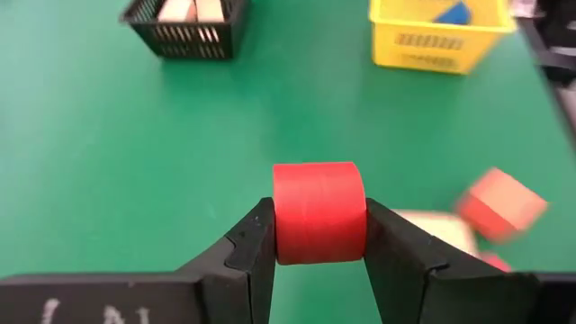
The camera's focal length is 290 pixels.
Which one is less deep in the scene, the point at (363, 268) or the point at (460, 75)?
The point at (363, 268)
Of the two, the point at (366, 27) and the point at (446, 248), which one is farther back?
The point at (366, 27)
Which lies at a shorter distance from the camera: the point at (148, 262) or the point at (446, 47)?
The point at (148, 262)
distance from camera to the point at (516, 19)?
33.2 cm
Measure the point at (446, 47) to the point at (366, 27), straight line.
10.7 cm
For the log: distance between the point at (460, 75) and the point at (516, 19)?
13.0 cm
